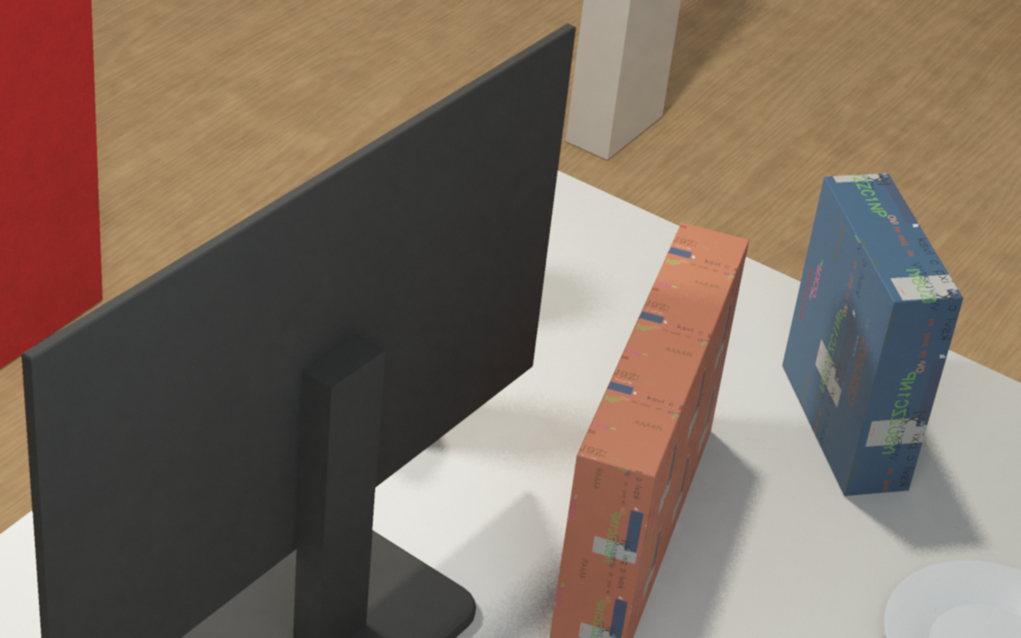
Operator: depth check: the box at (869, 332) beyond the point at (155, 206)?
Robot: No.
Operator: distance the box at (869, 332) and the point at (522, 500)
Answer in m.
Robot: 0.31
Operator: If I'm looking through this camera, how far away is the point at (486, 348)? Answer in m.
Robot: 1.62
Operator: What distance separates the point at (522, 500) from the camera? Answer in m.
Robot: 1.74
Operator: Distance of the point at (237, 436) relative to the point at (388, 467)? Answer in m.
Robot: 0.22
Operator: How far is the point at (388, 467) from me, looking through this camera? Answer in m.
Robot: 1.58
